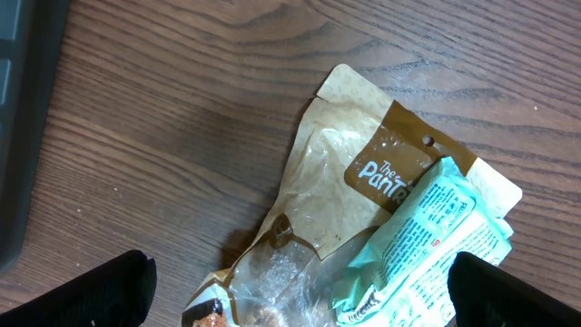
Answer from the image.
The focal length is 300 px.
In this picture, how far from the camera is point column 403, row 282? ~17.4 centimetres.
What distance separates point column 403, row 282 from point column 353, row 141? ~8.9 centimetres.
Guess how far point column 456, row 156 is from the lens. ~19.3 centimetres.
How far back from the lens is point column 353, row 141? ~18.1 centimetres.
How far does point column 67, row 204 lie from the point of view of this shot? ~22.9 centimetres.
